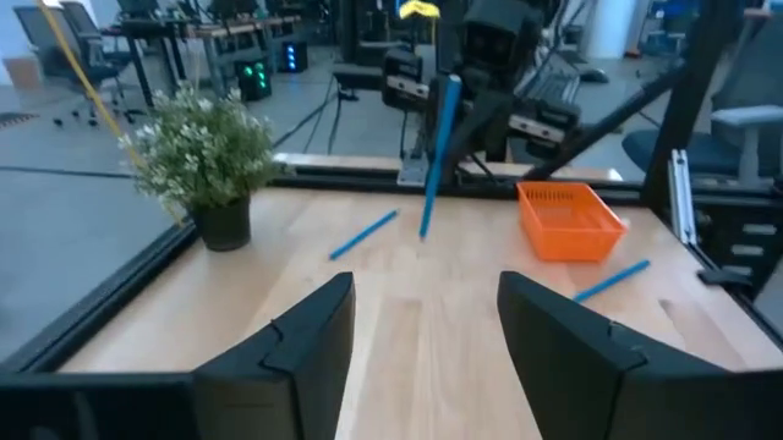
The potted plant at 202,148 sideways from the fingers: how far in cm? It comes to 23.3 centimeters to the left.
Estimate how much forward motion is left before the fingertips come level with the potted plant at 202,148. [cm] The potted plant at 202,148 is 36.0 centimeters ahead.
